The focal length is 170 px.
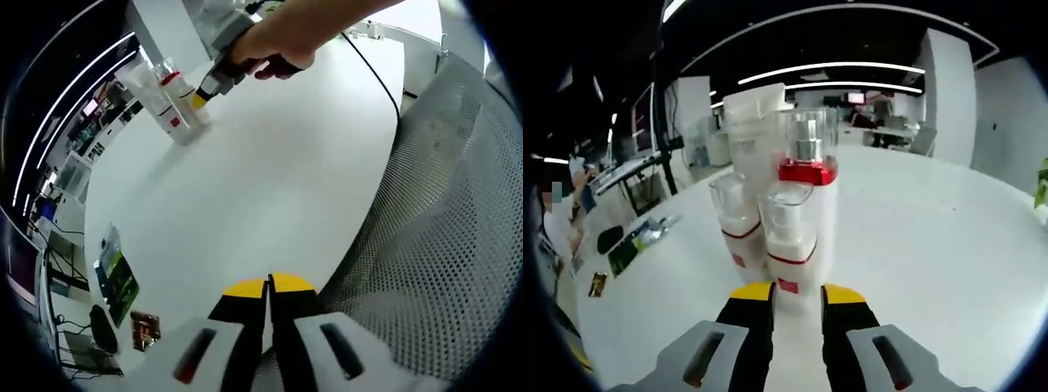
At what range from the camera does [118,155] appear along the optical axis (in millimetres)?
444

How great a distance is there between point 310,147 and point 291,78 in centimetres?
25.7

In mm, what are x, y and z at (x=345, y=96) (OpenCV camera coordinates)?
(147, -180, 250)

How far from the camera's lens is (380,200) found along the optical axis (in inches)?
5.91

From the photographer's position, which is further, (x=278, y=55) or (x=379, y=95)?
(x=379, y=95)

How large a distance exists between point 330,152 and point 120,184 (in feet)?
1.481

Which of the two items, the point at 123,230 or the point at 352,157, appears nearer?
the point at 352,157

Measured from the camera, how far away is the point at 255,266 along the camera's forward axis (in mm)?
148

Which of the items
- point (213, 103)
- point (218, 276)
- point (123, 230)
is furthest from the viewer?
point (213, 103)

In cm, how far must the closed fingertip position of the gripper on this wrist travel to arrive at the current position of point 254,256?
3.1

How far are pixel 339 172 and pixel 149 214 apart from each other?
0.888 ft

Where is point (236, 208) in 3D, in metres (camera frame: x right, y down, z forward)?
(-0.030, 0.014, 0.186)

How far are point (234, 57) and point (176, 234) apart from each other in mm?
226

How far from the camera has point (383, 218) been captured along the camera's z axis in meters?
0.140

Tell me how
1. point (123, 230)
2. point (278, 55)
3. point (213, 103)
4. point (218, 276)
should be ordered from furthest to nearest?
point (213, 103)
point (123, 230)
point (278, 55)
point (218, 276)

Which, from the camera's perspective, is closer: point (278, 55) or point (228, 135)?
point (278, 55)

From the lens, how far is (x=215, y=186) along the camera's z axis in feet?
0.696

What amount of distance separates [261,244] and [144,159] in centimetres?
35.3

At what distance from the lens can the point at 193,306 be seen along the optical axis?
139 millimetres

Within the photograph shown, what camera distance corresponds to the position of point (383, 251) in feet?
0.405

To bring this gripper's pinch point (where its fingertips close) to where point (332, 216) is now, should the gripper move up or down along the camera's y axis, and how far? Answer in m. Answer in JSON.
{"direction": "up", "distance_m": 0.031}

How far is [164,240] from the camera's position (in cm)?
19.0

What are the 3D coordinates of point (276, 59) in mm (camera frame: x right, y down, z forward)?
(17, -183, 179)

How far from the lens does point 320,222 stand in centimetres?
15.4

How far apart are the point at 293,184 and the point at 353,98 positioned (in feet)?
0.711

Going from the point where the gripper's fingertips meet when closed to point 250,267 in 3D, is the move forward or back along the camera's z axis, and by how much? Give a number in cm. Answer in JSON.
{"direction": "forward", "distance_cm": 2.5}

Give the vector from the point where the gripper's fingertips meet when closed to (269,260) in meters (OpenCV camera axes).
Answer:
(0.007, 0.008, 0.024)
